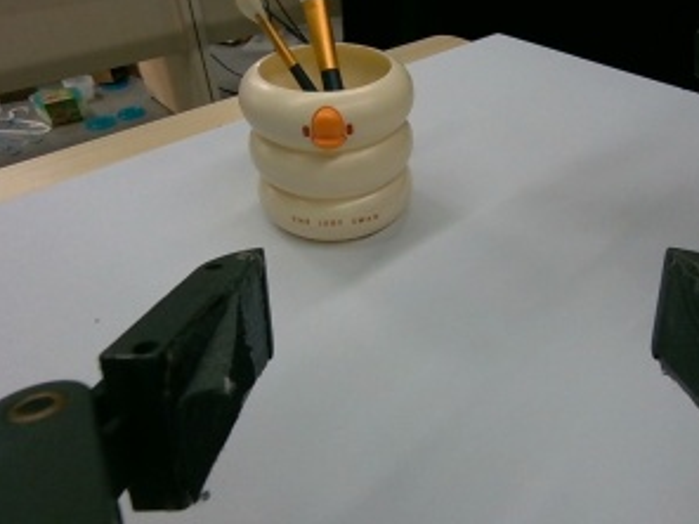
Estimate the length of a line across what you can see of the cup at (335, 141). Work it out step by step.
Real size ≈ 9.6 cm
Endpoints: (251, 141), (412, 141)
Size in the image = 412 - 251 = 161 px
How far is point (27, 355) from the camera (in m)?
0.255
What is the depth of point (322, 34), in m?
0.321
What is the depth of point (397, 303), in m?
0.293
